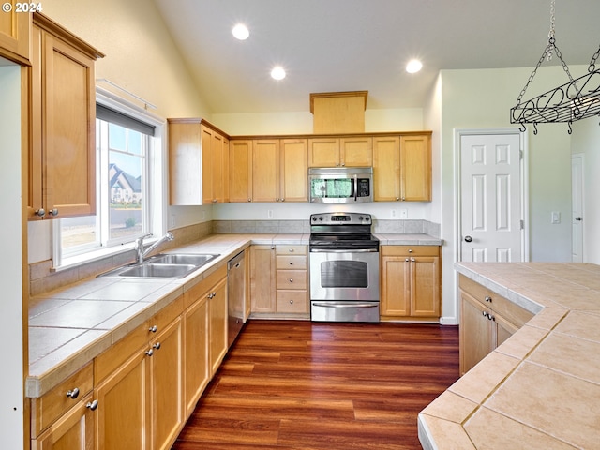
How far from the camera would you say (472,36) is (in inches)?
122

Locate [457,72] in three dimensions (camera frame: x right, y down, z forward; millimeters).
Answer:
(1709, -1658, 3445)

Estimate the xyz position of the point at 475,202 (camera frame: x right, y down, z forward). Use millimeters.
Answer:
(1943, -244, 3500)

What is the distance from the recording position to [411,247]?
356 centimetres

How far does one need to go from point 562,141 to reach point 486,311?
2680 millimetres

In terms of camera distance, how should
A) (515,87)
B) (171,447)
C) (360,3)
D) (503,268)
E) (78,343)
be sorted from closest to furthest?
(78,343), (171,447), (503,268), (360,3), (515,87)

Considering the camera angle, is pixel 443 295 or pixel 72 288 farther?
pixel 443 295

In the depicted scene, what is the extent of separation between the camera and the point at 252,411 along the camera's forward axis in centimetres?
207

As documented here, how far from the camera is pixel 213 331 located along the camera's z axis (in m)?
2.36

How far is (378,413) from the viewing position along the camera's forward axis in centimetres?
202

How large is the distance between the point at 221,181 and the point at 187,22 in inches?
63.4

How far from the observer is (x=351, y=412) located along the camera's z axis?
2045 millimetres

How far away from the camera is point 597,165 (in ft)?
15.7

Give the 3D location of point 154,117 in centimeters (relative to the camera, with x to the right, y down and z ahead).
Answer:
(-129, -95, 281)

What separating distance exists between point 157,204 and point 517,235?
378cm

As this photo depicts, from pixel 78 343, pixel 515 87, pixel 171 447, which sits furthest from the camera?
pixel 515 87

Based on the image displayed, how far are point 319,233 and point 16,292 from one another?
3471 mm

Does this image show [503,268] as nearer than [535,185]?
Yes

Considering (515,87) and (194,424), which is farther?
(515,87)

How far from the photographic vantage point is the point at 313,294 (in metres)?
3.65

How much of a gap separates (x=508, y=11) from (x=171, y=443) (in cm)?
419

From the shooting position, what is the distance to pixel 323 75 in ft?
12.1

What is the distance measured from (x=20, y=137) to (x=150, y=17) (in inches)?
103
